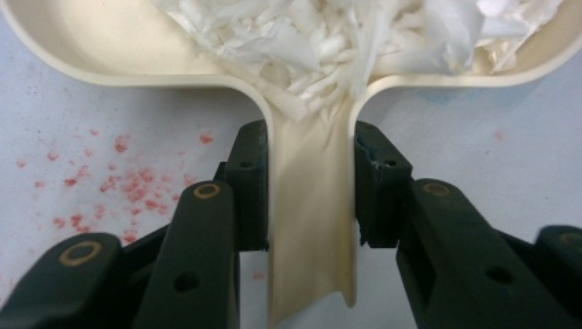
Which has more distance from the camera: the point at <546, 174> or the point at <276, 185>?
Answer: point at <546, 174>
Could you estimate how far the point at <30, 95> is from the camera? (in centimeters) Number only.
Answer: 10.9
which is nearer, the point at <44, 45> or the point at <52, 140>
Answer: point at <44, 45>
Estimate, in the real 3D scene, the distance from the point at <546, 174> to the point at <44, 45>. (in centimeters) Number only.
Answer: 17.8
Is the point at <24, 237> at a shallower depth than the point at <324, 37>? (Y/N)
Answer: N.
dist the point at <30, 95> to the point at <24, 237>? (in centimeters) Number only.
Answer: 5.6
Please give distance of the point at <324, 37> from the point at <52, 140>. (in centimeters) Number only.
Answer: 10.7
